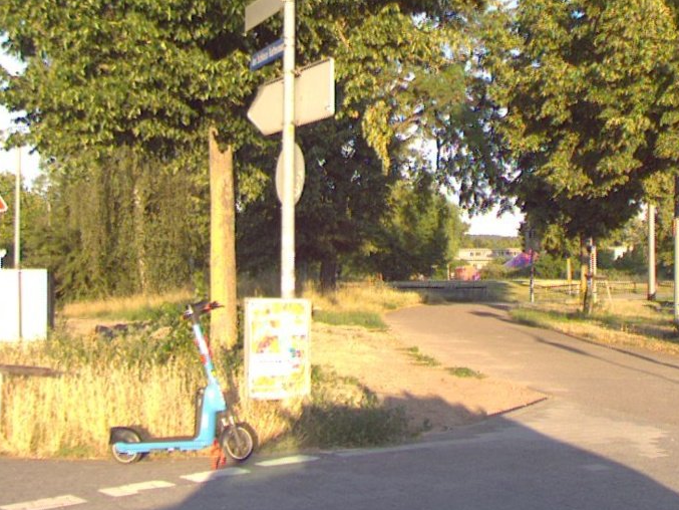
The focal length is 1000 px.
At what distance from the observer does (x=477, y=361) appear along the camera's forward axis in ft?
49.6

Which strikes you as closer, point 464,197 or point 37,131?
point 37,131

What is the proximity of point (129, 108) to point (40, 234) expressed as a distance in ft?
84.5

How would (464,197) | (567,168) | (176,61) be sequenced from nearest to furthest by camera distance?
(176,61) < (567,168) < (464,197)

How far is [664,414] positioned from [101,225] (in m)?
25.9

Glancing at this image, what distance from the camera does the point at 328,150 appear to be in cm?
2872

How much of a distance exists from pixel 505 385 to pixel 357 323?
440 inches

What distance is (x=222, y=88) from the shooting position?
37.4 ft

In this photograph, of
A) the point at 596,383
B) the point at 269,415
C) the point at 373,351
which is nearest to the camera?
the point at 269,415

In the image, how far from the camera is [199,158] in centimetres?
1313

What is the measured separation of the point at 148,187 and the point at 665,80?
59.5 feet

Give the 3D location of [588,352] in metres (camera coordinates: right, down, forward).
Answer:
(4.23, 1.60, 17.05)

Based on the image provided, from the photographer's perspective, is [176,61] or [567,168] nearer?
[176,61]

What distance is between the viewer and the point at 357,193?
29.9 m

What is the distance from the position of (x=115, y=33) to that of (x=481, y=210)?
32.8m

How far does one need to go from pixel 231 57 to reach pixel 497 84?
9.82 m

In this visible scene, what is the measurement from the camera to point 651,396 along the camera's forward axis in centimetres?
1159

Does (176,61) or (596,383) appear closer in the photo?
(176,61)

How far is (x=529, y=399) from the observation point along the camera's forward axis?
37.9 feet

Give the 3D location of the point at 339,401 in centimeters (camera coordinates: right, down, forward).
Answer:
(0, 136, 966)

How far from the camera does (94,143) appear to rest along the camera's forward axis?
1179 centimetres

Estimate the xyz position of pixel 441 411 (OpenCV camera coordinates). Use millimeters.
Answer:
(1081, 1597, 10609)

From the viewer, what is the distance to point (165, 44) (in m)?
10.9
